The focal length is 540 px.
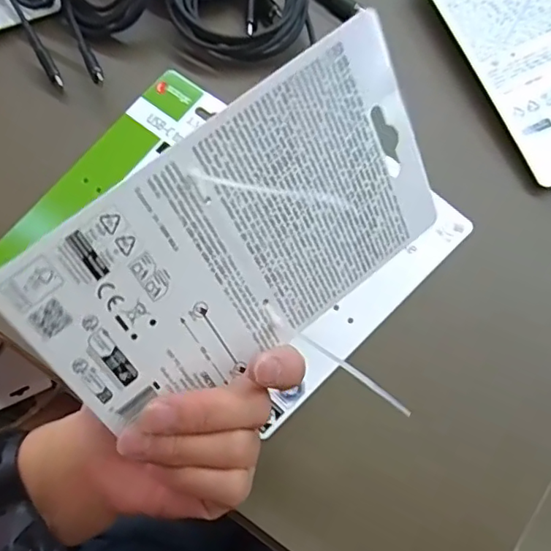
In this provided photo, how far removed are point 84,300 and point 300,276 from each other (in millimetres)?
94

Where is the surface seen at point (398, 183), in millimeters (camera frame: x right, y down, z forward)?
(54, -40, 254)

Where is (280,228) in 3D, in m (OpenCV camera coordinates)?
(0.001, -0.019, 0.228)

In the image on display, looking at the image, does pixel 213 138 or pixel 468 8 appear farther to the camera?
pixel 468 8

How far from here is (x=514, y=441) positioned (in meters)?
0.299

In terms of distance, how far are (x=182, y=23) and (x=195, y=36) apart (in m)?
0.013

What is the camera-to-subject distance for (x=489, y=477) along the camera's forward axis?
0.294 metres

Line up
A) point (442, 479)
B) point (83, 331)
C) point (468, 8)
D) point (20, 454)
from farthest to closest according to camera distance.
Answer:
point (468, 8) > point (442, 479) > point (20, 454) > point (83, 331)

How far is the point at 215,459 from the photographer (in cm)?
20.6

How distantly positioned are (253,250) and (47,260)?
82mm

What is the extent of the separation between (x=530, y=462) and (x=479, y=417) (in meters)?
0.035

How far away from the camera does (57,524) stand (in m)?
0.236

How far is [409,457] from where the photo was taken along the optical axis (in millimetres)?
316

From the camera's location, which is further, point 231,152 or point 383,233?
point 383,233

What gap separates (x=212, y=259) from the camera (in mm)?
216

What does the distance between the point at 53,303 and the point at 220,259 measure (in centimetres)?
6.7

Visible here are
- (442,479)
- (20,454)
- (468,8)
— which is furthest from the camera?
(468,8)

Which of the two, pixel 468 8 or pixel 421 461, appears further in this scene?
pixel 468 8

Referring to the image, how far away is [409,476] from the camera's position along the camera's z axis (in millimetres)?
310

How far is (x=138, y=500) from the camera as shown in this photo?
223mm

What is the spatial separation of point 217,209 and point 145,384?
0.249 feet

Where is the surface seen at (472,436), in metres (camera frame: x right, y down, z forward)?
(0.112, 0.094, 0.309)

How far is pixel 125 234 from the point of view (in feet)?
0.643
